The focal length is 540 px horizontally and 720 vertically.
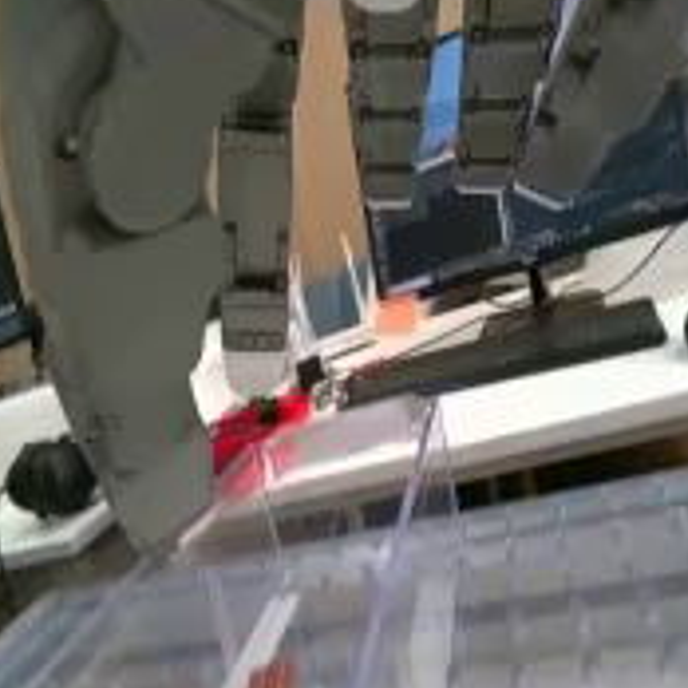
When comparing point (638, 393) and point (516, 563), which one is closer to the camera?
point (516, 563)

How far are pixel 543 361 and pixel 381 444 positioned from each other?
1.544 ft

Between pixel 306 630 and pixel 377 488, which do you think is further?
pixel 377 488

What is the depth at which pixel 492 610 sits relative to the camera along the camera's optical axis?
0.721 feet

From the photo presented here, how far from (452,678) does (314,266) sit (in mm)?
2620

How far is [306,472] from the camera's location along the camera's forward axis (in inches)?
11.53

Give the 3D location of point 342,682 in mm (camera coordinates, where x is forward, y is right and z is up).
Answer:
(204, -1, -98)

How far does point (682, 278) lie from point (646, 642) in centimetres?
82.9

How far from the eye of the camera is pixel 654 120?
79.1 cm

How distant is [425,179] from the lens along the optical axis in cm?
93.7

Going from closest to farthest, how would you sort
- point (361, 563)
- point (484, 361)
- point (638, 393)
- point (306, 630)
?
point (306, 630)
point (361, 563)
point (638, 393)
point (484, 361)

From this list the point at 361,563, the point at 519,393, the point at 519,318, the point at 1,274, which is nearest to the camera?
the point at 361,563

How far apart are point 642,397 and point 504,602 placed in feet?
1.25

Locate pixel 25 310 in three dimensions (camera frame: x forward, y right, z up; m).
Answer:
(1.324, -0.772, 0.061)

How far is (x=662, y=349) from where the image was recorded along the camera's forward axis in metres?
0.62

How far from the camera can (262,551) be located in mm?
286

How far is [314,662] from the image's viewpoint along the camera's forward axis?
0.22 m

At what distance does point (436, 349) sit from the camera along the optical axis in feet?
2.91

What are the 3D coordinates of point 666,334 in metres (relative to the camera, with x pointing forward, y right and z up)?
(0.634, 0.383, 0.009)

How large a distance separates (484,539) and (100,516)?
65.6cm

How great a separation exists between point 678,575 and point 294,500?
0.18 metres

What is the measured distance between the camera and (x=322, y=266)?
9.079 feet

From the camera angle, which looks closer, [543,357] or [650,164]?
[543,357]
